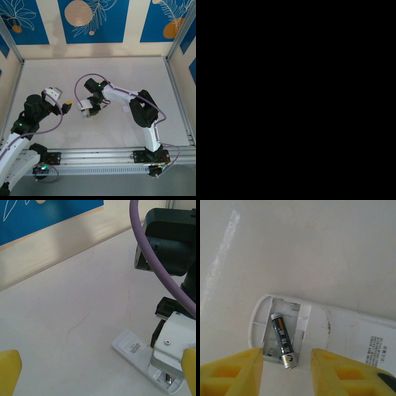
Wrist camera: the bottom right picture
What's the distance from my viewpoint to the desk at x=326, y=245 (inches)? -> 5.6in
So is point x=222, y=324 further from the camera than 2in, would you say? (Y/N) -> Y
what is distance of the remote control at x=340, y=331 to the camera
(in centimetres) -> 12.6cm
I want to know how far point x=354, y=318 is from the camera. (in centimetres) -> 12.8cm
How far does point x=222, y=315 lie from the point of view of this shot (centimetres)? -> 13.5cm
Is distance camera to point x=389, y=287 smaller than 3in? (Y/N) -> N
